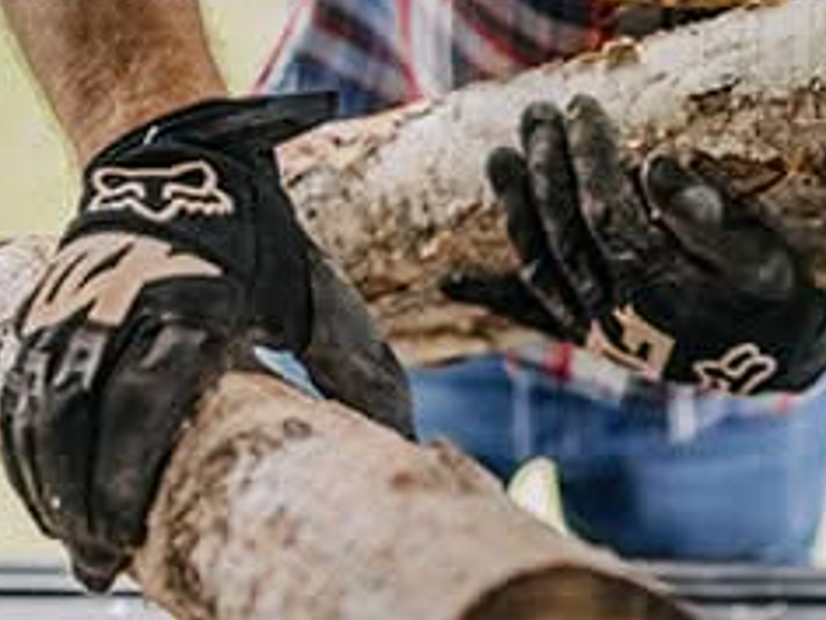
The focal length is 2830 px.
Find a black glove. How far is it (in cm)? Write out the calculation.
Pixel: (173, 320)
Edges: (43, 530), (316, 96)
Span in pixels = sqrt((316 - 43)^2 + (530 - 96)^2) = 513 px
True span: about 18.0 cm
Depth = focal length * true span / span in pixels = 2830 * 18.0 / 513 = 99.3 cm
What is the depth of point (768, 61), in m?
1.161
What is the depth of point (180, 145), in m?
1.043
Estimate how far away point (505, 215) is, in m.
1.201
